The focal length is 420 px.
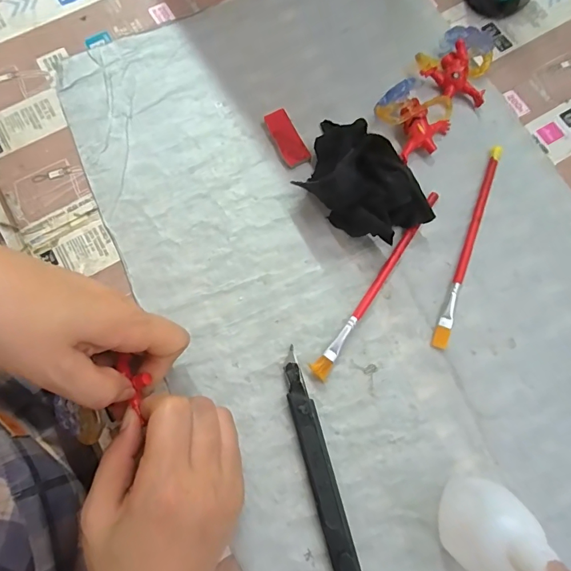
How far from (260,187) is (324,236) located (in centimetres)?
5.8

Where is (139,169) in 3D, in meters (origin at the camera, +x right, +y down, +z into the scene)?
(-0.106, -0.084, 0.300)

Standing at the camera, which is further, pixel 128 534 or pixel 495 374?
pixel 495 374

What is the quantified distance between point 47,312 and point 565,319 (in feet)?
0.996

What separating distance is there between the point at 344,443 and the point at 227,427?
0.074 metres

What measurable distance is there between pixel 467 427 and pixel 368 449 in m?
0.064

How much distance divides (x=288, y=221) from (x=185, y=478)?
0.173 metres

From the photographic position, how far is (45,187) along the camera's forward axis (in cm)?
29.7

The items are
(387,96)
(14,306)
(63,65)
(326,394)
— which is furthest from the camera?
(63,65)

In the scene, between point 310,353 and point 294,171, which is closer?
point 310,353

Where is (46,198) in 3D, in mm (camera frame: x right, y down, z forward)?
(-168, -61, 293)

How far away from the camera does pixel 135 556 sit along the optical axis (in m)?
0.188

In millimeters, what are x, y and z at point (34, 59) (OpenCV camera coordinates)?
(-194, -175, 322)

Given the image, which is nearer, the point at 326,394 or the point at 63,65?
the point at 326,394

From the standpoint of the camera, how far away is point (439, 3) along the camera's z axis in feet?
1.126

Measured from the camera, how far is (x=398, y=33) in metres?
0.330

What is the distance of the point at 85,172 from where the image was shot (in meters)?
0.299

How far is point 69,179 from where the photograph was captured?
0.979 feet

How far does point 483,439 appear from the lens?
25.5 cm

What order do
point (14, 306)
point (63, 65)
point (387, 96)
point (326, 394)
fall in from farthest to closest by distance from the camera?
point (63, 65) > point (387, 96) > point (326, 394) > point (14, 306)

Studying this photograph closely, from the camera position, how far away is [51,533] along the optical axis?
285 millimetres

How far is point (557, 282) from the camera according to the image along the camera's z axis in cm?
28.2

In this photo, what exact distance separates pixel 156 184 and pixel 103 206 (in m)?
0.039
